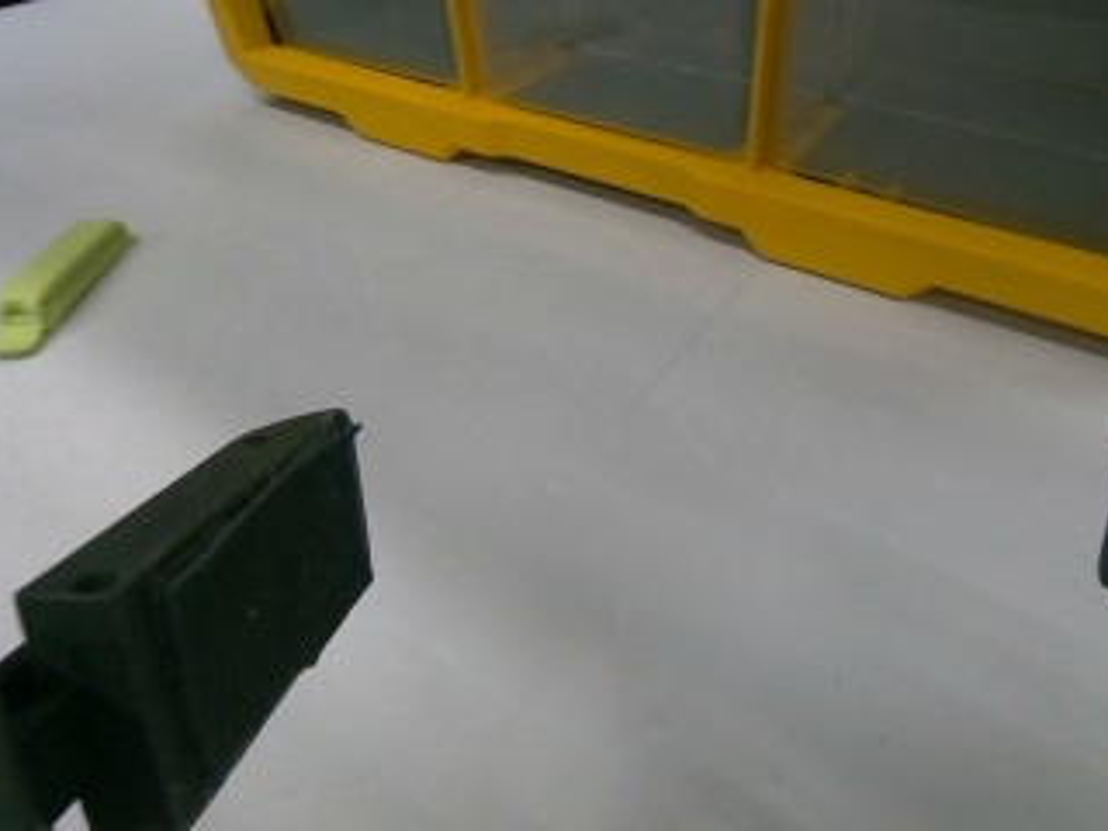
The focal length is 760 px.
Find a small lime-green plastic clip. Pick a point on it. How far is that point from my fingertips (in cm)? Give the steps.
Where the fingertips would meet: at (729, 459), depth ≈ 11.2 cm
Small lime-green plastic clip: at (46, 285), depth ≈ 22.1 cm
Forward = object depth − fingertip depth = 22.1 − 11.2 = 10.9 cm
Right of the fingertips ≈ -19.4 cm
Down from the fingertips ≈ -4.5 cm
Total distance = √(forward² + right² + down²) = √(10.9² + (-19.4)² + (-4.5)²) = 22.7 cm
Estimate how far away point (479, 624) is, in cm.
15.4
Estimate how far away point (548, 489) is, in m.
0.181
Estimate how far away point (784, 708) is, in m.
0.142
